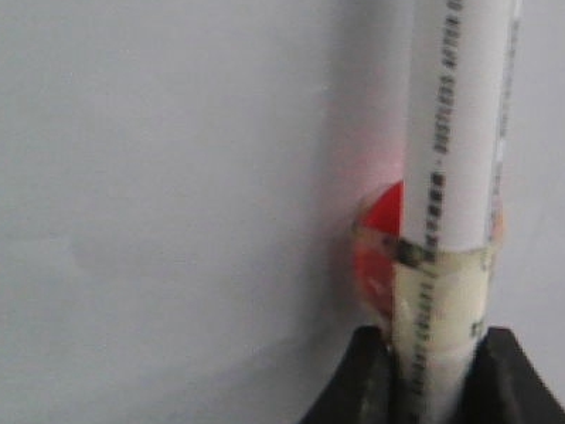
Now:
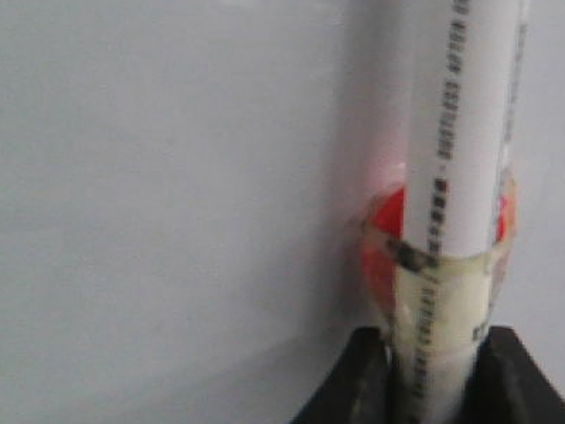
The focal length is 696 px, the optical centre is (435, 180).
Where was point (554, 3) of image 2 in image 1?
[537, 124]
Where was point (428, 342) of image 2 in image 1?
moved
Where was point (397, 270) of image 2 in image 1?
moved
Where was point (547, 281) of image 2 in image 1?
hidden
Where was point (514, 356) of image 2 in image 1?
on the gripper
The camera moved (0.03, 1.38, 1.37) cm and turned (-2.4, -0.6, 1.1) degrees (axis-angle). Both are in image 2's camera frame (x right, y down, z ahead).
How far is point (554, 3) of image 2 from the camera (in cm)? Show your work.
In image 1: (537, 124)
Lens distortion: small
With the camera's turn undone = (537, 124) rotated by (2.4, 0.6, -1.1) degrees = (544, 92)
Disparity in y = 92 - 3 = 89 px
Pixels from centre = 92 - 180 = -88 px
Depth = (focal length * move down - pixels from centre * move ahead) / disparity = (696 * 1.38 - (-88) * 1.37) / 89 = (960.48 - (-120.56)) / 89 = 1081.04 / 89 = 12.1 cm
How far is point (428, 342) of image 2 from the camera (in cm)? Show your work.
In image 1: it moved, so can't triangulate
Estimated depth: about 10.7 cm
